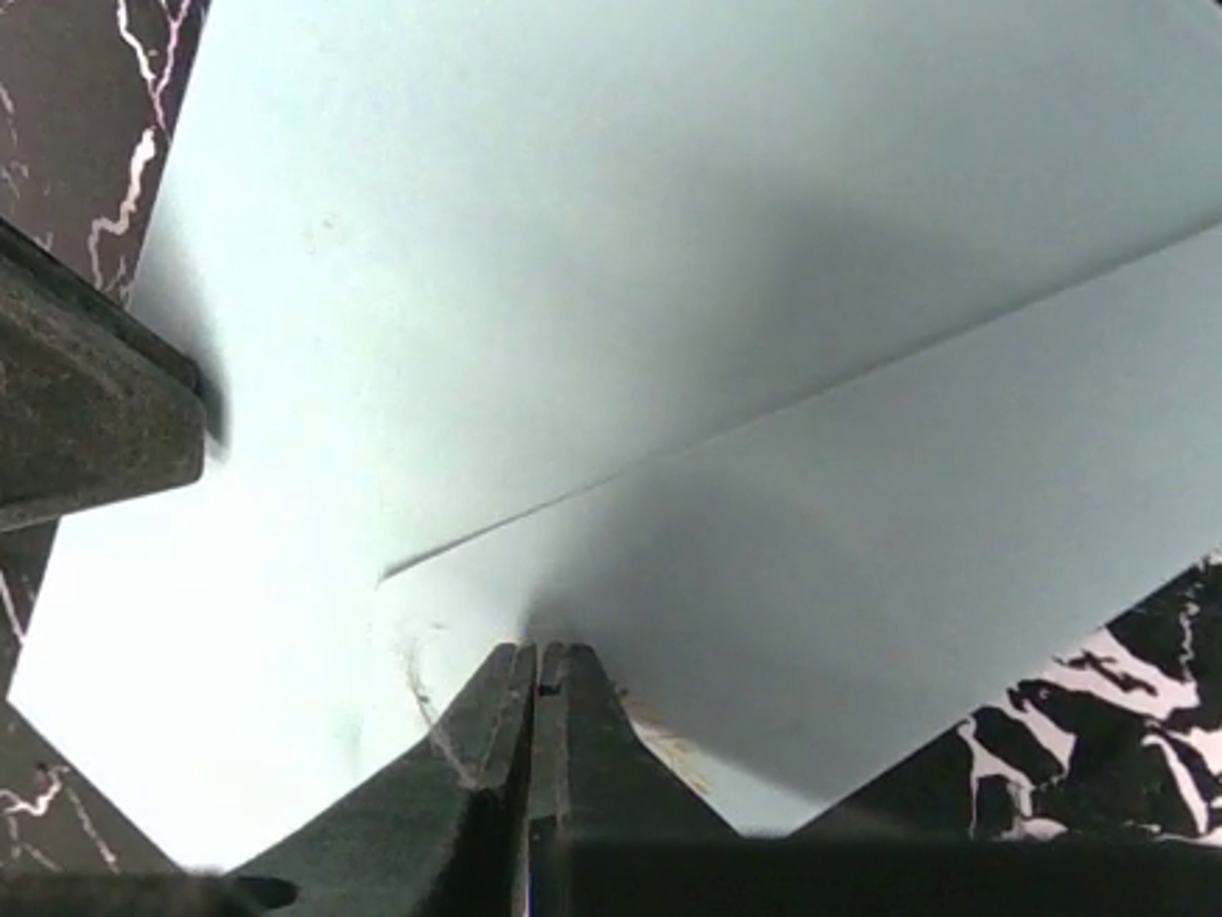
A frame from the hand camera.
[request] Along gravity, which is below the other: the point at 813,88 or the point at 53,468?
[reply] the point at 813,88
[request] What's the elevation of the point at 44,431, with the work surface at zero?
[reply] 25 mm
